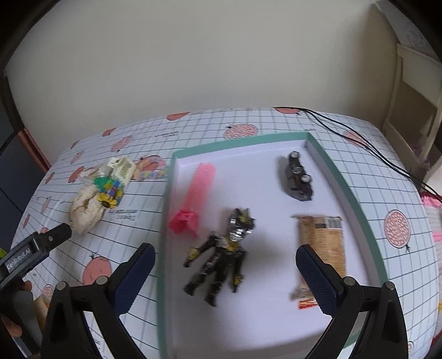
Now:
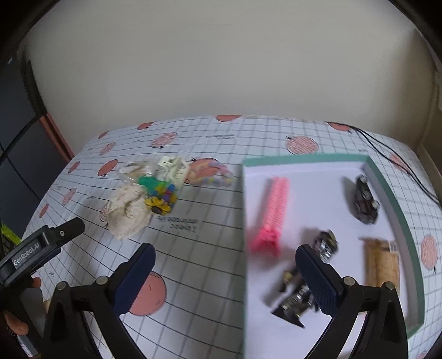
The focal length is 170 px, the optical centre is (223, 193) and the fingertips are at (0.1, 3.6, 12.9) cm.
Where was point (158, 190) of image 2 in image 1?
[106, 187]
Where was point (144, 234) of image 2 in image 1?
[98, 226]
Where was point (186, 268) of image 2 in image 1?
[126, 251]
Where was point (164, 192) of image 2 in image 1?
[110, 188]
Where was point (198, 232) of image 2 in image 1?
[136, 220]
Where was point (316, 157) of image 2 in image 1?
[249, 140]
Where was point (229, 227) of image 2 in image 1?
[160, 213]
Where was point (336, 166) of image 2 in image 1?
[273, 147]
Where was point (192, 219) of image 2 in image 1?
[133, 210]
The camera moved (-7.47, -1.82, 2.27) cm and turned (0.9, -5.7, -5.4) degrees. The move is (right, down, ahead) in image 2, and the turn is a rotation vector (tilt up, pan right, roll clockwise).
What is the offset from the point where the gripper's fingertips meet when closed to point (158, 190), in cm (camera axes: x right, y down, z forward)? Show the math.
Same point in image 1: (106, 187)
Lens distortion: too large to triangulate
Depth by eye ≈ 22.9 cm
Right of the camera ≈ -9.2 cm
Down from the camera ≈ -0.4 cm
From the fingertips = (right, down, depth) − fingertips = (-9.2, -0.4, 22.9) − (0.1, 3.6, 12.9) = (-9.3, -4.0, 10.0) cm
Between the fingers? no
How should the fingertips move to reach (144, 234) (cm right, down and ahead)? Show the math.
Same point in image 1: (98, 226)
Lens distortion: too large to triangulate
Depth by eye ≈ 21.8 cm
Right of the camera ≈ -11.2 cm
Down from the camera ≈ 5.8 cm
From the fingertips = (right, down, depth) − fingertips = (-11.2, 5.8, 21.8) − (0.1, 3.6, 12.9) = (-11.3, 2.2, 8.9) cm
Between the fingers? no
